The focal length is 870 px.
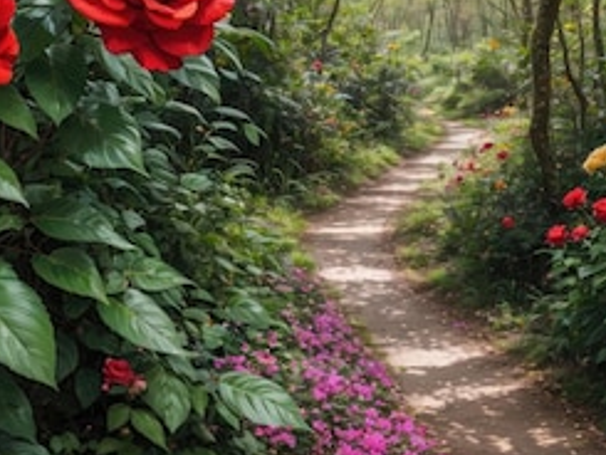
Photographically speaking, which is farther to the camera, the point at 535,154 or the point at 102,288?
the point at 535,154

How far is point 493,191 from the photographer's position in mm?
7488

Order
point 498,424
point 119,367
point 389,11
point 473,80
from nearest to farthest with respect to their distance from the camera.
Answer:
point 119,367
point 498,424
point 473,80
point 389,11

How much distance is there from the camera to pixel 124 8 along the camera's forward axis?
1.21 metres

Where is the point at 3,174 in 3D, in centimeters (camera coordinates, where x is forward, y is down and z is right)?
(156, -10, -51)

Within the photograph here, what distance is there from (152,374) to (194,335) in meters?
0.32

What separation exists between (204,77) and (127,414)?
102 cm

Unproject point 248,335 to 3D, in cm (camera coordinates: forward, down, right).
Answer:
(347, 42, -20)

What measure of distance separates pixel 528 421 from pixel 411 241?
427cm

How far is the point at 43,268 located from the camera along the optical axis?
1916 mm

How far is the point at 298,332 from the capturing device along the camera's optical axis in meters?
4.28

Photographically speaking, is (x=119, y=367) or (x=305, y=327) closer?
(x=119, y=367)

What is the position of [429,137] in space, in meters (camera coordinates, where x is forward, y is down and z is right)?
(15.98, -1.69, 2.37)

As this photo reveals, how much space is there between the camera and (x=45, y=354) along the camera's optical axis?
1544mm

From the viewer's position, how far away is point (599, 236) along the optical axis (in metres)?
4.43

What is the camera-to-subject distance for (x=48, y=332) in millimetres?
1581

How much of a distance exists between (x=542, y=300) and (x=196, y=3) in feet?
14.8

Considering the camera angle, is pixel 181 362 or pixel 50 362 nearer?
pixel 50 362

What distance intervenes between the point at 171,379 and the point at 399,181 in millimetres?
9686

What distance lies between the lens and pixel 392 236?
8.86 metres

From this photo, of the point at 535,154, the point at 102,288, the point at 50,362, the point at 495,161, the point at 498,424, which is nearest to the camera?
the point at 50,362

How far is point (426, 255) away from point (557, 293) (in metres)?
2.39

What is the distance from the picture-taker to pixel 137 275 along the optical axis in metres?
2.27
